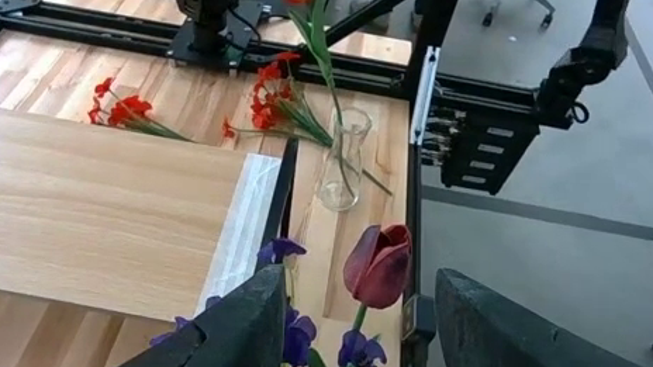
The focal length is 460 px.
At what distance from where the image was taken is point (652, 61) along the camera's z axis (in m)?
2.645

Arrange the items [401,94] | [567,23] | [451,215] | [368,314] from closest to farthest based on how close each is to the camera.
[368,314] → [401,94] → [451,215] → [567,23]

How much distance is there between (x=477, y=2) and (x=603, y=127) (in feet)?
3.536

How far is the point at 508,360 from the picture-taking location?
0.073 meters

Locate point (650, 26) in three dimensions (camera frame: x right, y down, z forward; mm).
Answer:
(2024, -981, 2883)

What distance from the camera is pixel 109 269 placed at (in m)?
0.381

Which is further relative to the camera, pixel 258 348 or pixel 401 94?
pixel 401 94

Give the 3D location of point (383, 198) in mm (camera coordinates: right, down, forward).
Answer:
(82, 23, 661)

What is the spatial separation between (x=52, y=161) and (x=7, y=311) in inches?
7.41

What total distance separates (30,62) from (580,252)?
5.973 feet

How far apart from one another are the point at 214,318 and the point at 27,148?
1.566ft

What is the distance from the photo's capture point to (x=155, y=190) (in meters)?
0.439

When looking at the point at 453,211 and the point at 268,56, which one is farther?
the point at 453,211

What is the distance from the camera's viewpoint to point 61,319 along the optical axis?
0.492 metres

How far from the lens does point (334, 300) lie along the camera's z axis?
0.551m

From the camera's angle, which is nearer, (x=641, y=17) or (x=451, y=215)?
(x=451, y=215)

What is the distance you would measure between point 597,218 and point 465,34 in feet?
4.025

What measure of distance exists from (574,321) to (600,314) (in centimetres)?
10.9

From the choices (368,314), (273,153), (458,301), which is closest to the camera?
(458,301)

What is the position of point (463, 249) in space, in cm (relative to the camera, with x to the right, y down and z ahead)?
(51.0, 24.7, 168.5)

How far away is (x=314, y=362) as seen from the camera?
250 millimetres

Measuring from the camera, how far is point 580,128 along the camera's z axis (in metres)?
2.206

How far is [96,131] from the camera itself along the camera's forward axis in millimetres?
481
